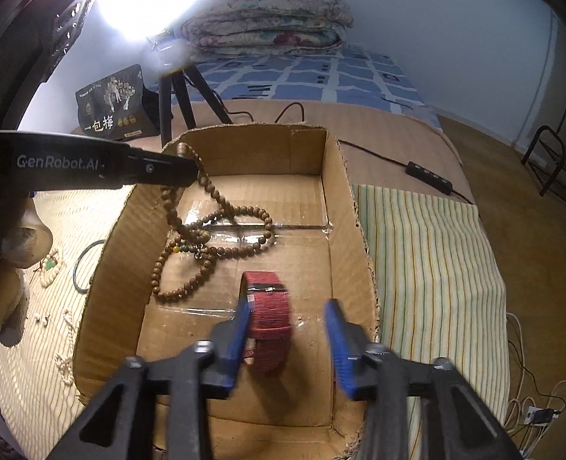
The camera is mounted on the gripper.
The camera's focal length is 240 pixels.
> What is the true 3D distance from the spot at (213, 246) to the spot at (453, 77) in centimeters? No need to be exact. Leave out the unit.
169
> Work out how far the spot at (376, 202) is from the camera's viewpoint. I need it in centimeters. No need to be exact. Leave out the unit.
24
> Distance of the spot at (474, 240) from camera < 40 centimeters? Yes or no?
yes
